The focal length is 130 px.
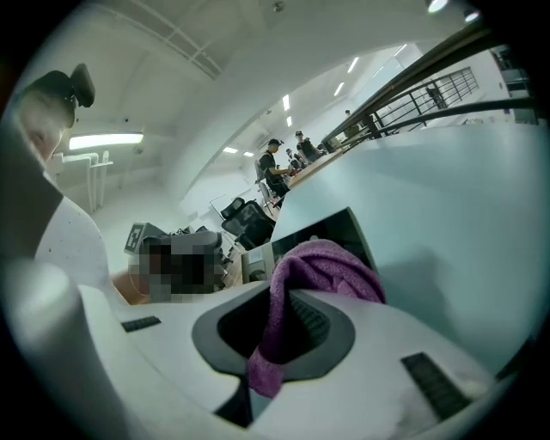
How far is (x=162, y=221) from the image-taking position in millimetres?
2481

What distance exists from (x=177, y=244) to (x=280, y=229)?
36.5 cm

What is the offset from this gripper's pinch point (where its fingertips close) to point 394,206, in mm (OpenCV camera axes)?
(234, -72, 90)

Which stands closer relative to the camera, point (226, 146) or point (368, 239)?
point (368, 239)

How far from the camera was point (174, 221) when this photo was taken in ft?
8.989

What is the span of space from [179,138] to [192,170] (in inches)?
32.76

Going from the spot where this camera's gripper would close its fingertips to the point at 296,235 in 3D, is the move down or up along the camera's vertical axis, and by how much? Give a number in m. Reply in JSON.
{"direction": "up", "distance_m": 0.034}

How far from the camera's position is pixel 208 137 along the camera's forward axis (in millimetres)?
2240

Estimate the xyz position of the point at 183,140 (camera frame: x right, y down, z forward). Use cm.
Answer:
(-208.4, -172.1, 229.9)

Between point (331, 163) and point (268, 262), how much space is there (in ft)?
3.583

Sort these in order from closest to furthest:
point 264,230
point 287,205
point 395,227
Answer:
point 395,227 → point 287,205 → point 264,230

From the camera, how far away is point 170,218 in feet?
8.782

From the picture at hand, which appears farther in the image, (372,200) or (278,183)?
(278,183)

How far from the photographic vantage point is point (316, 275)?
0.097 m

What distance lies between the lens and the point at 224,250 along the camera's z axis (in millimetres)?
3620

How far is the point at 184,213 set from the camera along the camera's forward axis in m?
3.076

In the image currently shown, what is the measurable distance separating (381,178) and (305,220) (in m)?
0.266

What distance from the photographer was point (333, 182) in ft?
1.818

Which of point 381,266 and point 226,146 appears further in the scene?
point 226,146

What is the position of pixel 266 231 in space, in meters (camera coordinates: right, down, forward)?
(-0.106, 0.176, 1.506)

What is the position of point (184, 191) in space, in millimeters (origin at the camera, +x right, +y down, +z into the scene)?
(-2300, -641, 2824)

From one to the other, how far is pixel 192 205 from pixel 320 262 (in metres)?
4.158

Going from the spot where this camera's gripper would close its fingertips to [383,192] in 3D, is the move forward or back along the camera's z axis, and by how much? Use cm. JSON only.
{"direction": "forward", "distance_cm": 14.4}

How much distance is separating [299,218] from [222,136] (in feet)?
8.678

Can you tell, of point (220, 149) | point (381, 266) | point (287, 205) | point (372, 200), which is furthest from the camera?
point (220, 149)

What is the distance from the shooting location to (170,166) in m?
2.592

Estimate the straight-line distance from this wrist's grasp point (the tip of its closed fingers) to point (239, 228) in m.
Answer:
1.421
